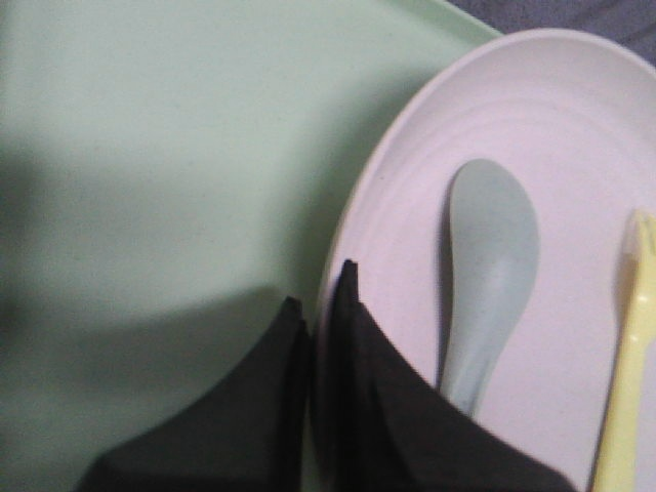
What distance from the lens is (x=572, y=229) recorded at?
0.215 meters

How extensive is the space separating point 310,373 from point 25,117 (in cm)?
8.6

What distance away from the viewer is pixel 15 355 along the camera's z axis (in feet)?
0.336

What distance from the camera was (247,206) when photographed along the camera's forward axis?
0.477 feet

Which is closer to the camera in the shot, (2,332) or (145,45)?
(2,332)

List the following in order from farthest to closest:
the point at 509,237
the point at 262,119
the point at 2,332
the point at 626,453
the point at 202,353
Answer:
1. the point at 626,453
2. the point at 509,237
3. the point at 262,119
4. the point at 202,353
5. the point at 2,332

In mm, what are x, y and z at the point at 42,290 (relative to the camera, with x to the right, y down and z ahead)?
(-61, 14, 109)

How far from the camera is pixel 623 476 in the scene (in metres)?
0.208

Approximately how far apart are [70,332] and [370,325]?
0.214 ft

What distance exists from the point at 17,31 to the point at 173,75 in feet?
0.124

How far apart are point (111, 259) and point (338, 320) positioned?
0.055 m

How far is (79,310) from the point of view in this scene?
0.112m

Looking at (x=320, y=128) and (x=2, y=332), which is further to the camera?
(x=320, y=128)

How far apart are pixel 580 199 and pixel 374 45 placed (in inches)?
4.29

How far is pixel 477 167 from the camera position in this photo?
189 millimetres

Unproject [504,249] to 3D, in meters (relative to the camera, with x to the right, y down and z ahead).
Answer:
(0.066, 0.010, 0.188)

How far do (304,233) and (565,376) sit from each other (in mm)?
130

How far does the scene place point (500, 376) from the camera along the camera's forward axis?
0.190m

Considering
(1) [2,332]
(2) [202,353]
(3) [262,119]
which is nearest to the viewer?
(1) [2,332]

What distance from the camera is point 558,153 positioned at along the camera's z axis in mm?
210

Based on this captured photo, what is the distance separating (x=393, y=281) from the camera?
0.164 metres

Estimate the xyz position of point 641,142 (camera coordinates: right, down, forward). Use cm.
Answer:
(13.5, -3.5, 21.9)

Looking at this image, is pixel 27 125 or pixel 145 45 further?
pixel 145 45
